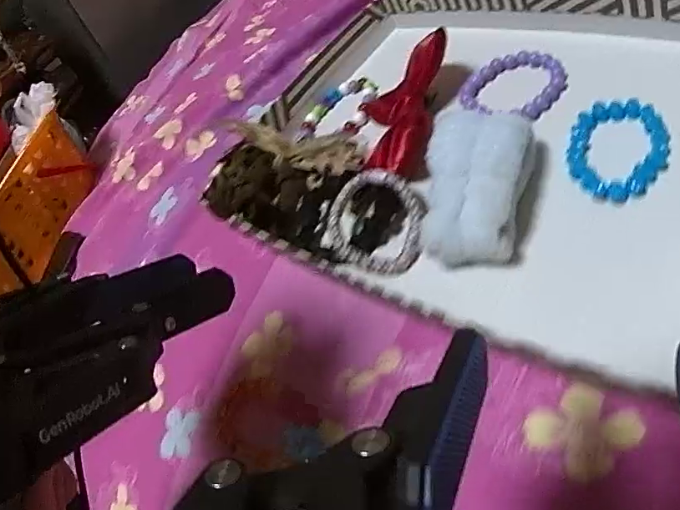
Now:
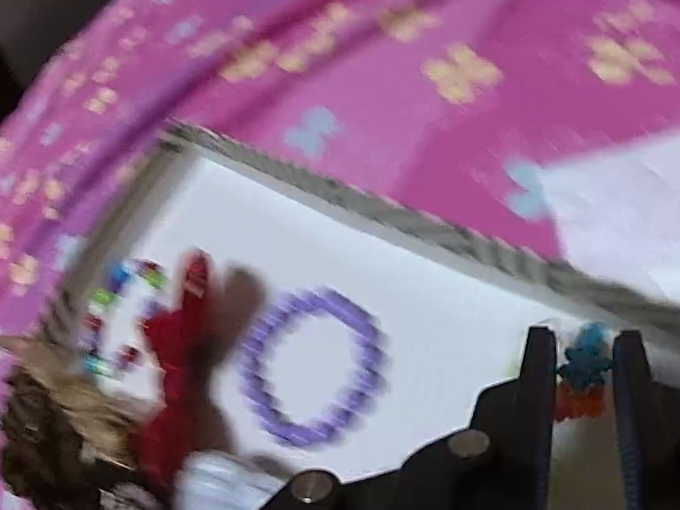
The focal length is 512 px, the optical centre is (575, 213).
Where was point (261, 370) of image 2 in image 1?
[476, 98]
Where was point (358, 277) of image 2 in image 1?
[539, 48]
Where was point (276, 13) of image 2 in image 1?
out of view
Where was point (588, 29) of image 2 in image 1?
out of view
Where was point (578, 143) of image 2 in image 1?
out of view
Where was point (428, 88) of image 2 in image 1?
out of view
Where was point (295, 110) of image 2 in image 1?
out of view
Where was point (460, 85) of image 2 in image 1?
out of view
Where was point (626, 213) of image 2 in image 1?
out of view
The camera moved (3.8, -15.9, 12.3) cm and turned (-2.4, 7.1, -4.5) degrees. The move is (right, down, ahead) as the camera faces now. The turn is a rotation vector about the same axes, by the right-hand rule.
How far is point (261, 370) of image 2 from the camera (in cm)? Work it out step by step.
Match in image 1: (476, 98)
Lens distortion: too large to triangulate
Depth ≈ 18.3 cm
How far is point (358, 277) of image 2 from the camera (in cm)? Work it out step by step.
Match in image 1: (539, 48)
Lens distortion: too large to triangulate
Depth ≈ 20.7 cm
